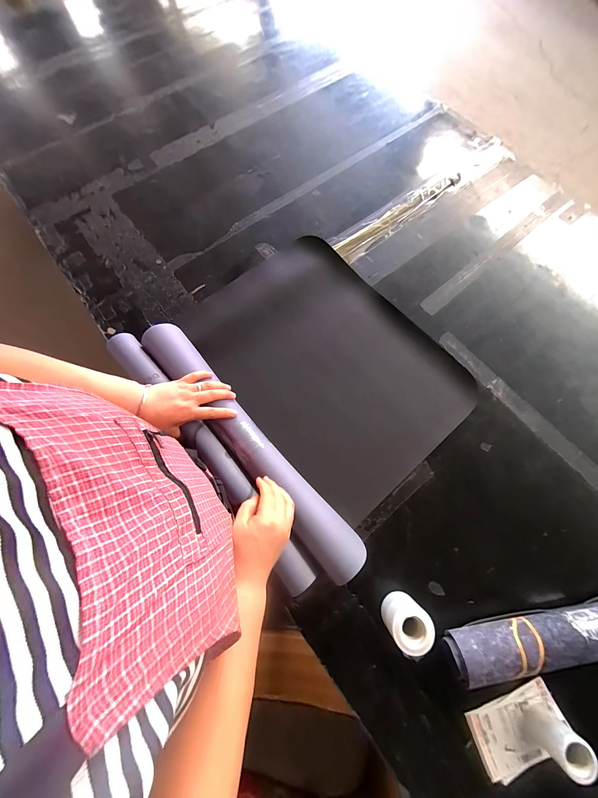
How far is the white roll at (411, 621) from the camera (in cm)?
44.4
